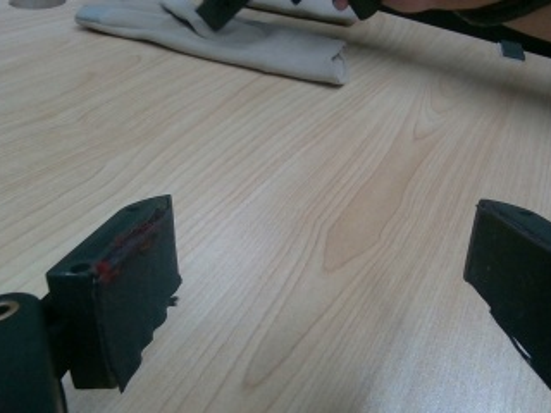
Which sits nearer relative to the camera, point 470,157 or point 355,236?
point 355,236

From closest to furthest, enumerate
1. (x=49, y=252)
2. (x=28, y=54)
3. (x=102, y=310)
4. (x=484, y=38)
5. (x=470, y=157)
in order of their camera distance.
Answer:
1. (x=102, y=310)
2. (x=49, y=252)
3. (x=470, y=157)
4. (x=28, y=54)
5. (x=484, y=38)

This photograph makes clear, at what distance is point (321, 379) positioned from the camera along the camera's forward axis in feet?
0.42

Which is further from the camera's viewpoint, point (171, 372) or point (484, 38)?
point (484, 38)

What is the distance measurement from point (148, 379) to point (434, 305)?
0.11 metres

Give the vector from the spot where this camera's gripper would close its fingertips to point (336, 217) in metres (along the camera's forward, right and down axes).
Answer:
(0.073, 0.017, -0.002)

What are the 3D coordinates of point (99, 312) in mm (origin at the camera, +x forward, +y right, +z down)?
(64, -30, 18)

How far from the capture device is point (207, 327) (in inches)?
5.53

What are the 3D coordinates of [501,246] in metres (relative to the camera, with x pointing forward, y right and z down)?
(0.084, 0.052, 0.009)

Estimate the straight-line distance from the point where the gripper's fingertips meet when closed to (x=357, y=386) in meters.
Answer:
0.06

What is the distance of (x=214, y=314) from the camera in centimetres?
14.5

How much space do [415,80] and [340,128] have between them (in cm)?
11.1

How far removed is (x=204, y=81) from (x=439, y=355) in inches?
9.25

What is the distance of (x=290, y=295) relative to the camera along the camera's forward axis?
0.500 ft

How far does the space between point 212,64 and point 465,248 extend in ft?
0.76

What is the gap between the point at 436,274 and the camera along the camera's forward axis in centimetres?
16.5

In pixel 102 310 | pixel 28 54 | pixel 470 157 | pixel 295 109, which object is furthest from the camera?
pixel 28 54

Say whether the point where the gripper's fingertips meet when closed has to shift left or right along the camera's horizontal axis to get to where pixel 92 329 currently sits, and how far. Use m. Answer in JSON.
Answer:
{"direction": "left", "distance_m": 0.045}

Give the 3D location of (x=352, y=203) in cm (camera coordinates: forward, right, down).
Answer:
(19.4, 4.0, -0.1)

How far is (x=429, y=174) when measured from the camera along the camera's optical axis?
21.7cm

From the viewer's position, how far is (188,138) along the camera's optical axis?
8.92 inches

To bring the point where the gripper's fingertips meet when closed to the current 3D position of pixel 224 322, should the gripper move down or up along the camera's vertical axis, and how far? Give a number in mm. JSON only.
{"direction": "down", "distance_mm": 37}

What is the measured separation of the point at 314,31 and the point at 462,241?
0.28 m

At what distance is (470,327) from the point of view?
0.15 meters

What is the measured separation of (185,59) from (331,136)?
149 millimetres

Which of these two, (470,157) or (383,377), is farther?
(470,157)

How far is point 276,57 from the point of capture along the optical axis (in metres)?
0.30
